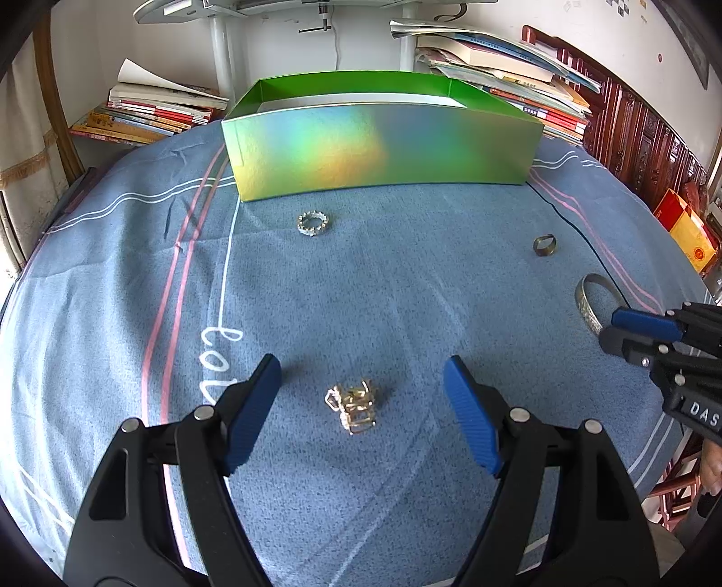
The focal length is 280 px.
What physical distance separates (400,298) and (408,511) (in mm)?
108

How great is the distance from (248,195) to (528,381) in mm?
229

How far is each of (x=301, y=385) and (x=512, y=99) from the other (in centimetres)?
48.6

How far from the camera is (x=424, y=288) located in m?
0.156

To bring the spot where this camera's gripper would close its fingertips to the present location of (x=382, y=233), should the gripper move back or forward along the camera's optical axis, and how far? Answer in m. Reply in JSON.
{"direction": "forward", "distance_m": 0.054}

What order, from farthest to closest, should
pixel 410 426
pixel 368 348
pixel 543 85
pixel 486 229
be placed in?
pixel 543 85
pixel 486 229
pixel 368 348
pixel 410 426

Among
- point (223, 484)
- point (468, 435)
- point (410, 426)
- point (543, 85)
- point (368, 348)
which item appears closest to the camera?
point (223, 484)

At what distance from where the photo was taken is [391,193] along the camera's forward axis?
0.216 metres

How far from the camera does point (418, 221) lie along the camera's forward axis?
0.193m

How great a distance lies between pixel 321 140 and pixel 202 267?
0.121 metres

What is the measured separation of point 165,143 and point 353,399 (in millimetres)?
466

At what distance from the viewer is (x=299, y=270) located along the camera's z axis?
16.2cm

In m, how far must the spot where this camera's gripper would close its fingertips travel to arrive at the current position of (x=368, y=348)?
0.006

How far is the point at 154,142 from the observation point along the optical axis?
1.081ft

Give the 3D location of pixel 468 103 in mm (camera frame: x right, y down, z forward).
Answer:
(144, -244, 292)

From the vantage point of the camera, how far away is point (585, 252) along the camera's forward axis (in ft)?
0.594

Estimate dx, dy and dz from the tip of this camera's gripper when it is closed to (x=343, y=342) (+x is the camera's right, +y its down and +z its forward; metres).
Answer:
(-0.008, -0.008, 0.004)

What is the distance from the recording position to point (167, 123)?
1.042 feet

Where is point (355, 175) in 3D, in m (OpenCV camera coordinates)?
(-0.004, -0.088, 0.209)

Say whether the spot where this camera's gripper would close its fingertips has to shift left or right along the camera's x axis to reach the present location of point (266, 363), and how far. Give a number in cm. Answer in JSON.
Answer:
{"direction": "left", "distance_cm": 3.8}

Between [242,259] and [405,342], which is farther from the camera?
[242,259]

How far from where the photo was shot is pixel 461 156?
0.207 m

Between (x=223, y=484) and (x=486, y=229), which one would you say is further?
(x=486, y=229)

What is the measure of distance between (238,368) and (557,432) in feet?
0.447

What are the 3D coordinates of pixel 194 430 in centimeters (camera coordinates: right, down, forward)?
(-4.7, 4.1, 6.1)

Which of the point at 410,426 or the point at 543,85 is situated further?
the point at 543,85

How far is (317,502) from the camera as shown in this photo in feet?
0.282
